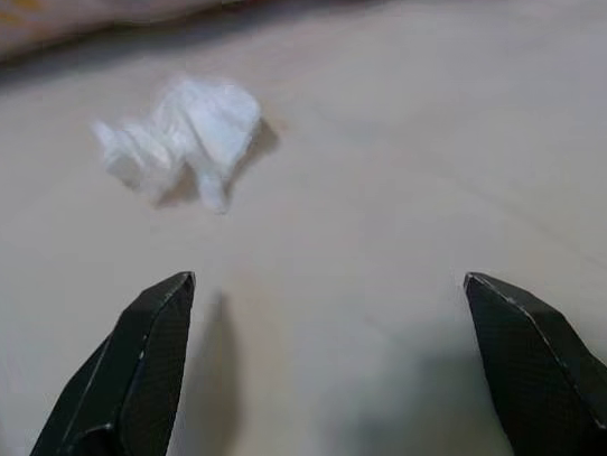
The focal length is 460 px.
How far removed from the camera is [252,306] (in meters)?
0.125

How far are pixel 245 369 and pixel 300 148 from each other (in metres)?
0.089

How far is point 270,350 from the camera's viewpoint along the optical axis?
115 mm

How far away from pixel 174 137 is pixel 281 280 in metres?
0.070

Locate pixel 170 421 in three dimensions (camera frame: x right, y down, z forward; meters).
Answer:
(-0.025, 0.037, 0.085)

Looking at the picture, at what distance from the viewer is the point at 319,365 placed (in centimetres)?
11.1

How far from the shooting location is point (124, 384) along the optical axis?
7.0cm

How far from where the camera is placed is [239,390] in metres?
0.110

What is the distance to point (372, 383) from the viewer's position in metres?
0.106

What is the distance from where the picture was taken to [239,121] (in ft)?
0.531

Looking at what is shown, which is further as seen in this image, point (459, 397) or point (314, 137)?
point (314, 137)

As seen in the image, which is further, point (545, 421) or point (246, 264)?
point (246, 264)

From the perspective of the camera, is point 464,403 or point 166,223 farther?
point 166,223

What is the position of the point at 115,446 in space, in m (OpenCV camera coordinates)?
(-0.028, 0.032, 0.066)

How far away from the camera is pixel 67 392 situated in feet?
0.227

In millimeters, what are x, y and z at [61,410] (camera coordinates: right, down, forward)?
(-36, 27, 66)

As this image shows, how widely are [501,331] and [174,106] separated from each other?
0.442 feet

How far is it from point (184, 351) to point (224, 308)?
32mm

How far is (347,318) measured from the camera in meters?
0.118

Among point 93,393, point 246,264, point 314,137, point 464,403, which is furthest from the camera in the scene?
point 314,137

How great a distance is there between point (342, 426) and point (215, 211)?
8.7cm

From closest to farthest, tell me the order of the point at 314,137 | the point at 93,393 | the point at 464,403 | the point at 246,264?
the point at 93,393 < the point at 464,403 < the point at 246,264 < the point at 314,137
